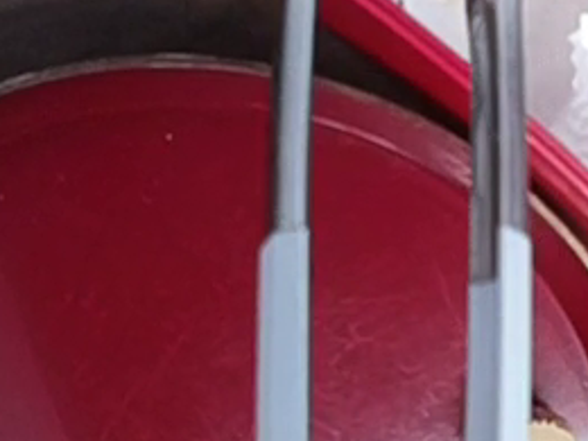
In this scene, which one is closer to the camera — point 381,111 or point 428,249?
point 381,111

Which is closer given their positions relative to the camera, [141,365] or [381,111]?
[381,111]

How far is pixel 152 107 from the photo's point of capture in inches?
7.92

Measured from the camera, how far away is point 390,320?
21.5 centimetres

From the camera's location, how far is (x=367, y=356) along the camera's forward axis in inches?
8.50

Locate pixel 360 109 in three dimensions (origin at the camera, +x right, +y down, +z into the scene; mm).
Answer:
(16, -27, 187)

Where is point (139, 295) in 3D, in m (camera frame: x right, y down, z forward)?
(-0.044, 0.021, 0.211)

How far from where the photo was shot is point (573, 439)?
0.661 ft

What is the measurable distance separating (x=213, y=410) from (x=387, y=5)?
0.125 m

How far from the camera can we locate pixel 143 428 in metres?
0.216

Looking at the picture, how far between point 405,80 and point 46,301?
12.0 centimetres

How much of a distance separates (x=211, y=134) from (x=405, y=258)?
0.211ft

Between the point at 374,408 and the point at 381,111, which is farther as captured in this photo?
the point at 374,408

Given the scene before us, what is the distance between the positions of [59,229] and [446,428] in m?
0.127

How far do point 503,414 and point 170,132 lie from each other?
158 millimetres

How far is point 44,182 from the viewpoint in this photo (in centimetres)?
20.6

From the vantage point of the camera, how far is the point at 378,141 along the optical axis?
20.2 cm

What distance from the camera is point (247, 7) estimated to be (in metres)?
0.207

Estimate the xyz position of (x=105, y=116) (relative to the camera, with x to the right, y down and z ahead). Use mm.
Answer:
(-51, -28, 202)

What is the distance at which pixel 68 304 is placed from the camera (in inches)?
8.31

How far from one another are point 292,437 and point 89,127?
0.512 ft
